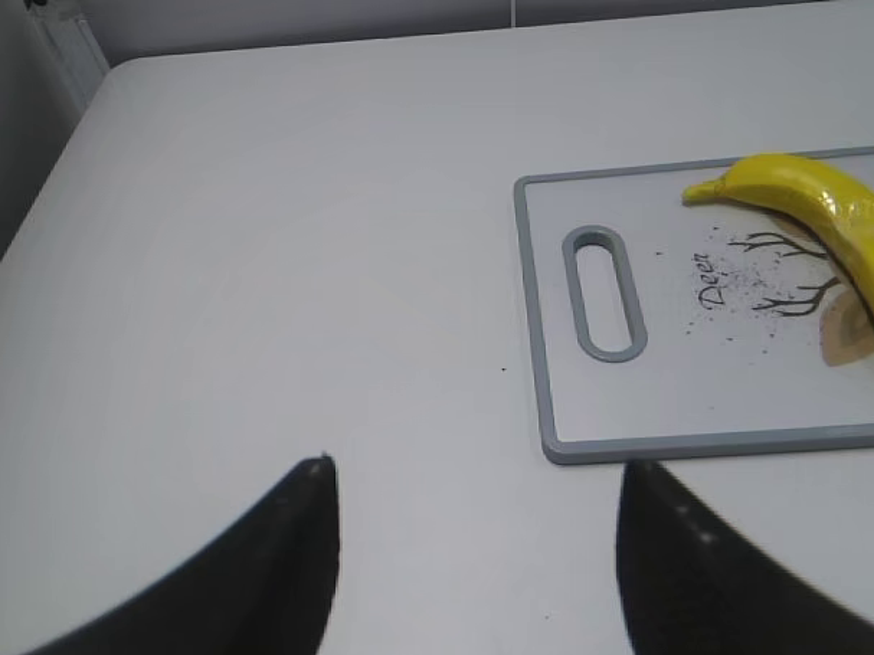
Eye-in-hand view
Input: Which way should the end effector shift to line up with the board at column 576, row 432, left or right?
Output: right
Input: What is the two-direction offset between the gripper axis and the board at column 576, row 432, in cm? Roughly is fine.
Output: 6 cm right, 11 cm down
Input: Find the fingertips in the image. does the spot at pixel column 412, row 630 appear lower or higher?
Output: lower
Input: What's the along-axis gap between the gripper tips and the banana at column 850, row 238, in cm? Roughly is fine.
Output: 31 cm
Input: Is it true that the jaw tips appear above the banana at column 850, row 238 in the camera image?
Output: no
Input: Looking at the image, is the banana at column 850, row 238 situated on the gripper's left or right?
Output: right
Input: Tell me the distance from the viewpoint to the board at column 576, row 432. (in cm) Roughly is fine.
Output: 38 cm
